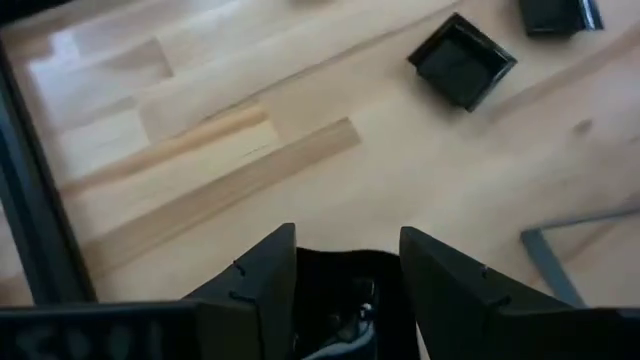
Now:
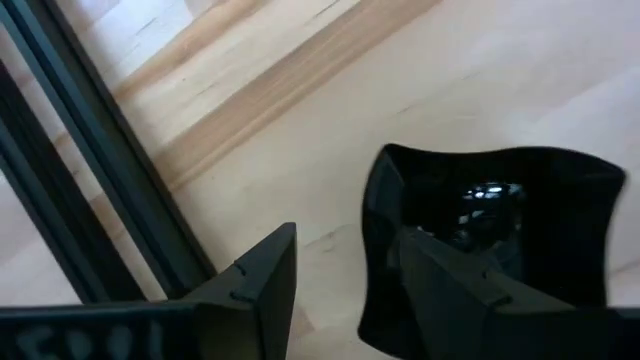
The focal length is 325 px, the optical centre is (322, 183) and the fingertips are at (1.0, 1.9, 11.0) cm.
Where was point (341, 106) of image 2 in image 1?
[252, 218]
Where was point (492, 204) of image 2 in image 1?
[358, 293]
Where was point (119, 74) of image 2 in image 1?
[71, 175]
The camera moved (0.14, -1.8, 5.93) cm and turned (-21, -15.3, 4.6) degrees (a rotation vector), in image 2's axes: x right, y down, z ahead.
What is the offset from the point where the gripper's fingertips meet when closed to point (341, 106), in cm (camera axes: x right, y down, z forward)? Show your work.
Match in image 1: (252, 218)
Lens distortion: small
With the camera's turn undone = (252, 218) rotated by (21, 15.3, -4.6) degrees = (338, 99)
Disparity in y = 99 - 106 = -7 px, too small to triangulate
Depth by eye ~ 15.4 cm
Right of the camera = (x - centre x) * depth / focal length = (341 - 322) * 15.4 / 325 = 0.9 cm
Down from the camera = (y - centre y) * depth / focal length = (106 - 183) * 15.4 / 325 = -3.6 cm
From the fingertips = (right, down, depth) - fingertips = (0.9, -3.6, 15.4) - (1.0, 1.9, 11.0) = (-0.1, -5.5, 4.4) cm
Would closing now pinch that exact spot? no
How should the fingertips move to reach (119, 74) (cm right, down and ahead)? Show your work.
Match in image 1: (71, 175)
Lens distortion: small
With the camera's turn undone = (71, 175) rotated by (21, 15.3, -4.6) degrees = (174, 75)
Disparity in x = 174 - 119 = 55 px
Pixels from centre = 174 - 322 = -148 px
Depth = (focal length * move right - pixels from centre * move ahead) / disparity = (325 * 0.14 - (-148) * 5.93) / 55 = (45.5 - (-877.64)) / 55 = 923.14 / 55 = 16.8 cm
Right of the camera ~ -10.7 cm
Down from the camera ~ -5.7 cm
From the fingertips = (right, down, depth) - fingertips = (-10.7, -5.7, 16.8) - (1.0, 1.9, 11.0) = (-11.7, -7.6, 5.8) cm
Would closing now pinch that exact spot? no
